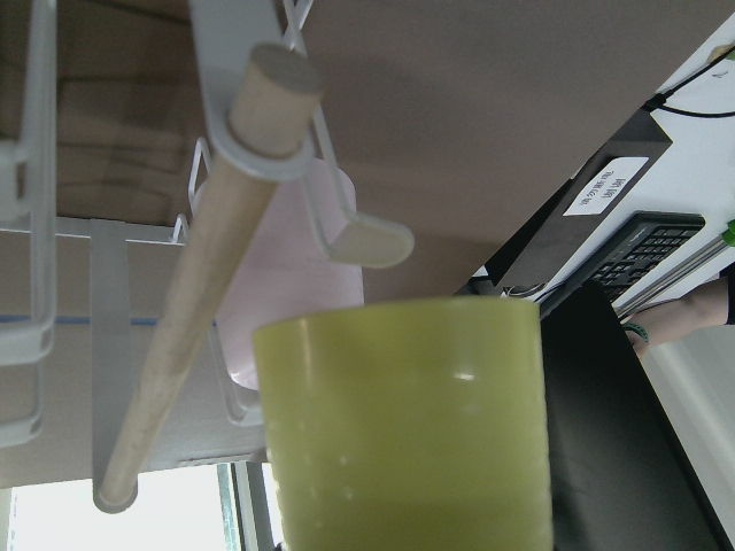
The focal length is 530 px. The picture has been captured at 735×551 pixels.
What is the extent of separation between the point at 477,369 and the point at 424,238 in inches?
13.39

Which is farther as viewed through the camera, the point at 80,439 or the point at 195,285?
the point at 80,439

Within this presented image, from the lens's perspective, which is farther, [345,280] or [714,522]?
[714,522]

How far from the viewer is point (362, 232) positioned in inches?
5.98

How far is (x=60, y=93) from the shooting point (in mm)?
258

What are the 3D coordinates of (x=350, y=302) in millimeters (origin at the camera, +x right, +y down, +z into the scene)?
(-7, 11, 208)

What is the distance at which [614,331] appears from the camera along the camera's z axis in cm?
49.8

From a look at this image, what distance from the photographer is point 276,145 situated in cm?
9.4

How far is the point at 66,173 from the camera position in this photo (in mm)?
299

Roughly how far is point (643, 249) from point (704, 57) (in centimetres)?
32.5

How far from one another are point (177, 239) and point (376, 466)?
0.926 feet

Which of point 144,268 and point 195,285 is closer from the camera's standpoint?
point 195,285

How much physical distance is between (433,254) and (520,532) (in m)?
0.365

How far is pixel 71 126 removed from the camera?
275mm

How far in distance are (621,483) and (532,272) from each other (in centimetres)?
24.6

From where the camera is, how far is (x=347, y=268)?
211 mm

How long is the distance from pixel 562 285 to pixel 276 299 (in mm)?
722

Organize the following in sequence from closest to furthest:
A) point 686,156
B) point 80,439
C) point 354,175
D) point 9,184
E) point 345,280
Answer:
point 9,184
point 345,280
point 354,175
point 80,439
point 686,156

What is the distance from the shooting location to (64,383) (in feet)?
1.591

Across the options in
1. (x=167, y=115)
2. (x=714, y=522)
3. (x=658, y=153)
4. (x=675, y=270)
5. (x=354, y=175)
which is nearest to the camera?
(x=167, y=115)

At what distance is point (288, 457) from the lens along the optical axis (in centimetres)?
12.3

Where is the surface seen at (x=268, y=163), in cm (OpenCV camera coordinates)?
(-1.8, -2.0, 9.5)

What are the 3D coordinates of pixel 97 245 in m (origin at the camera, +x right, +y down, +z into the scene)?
(-0.166, -0.017, 0.323)
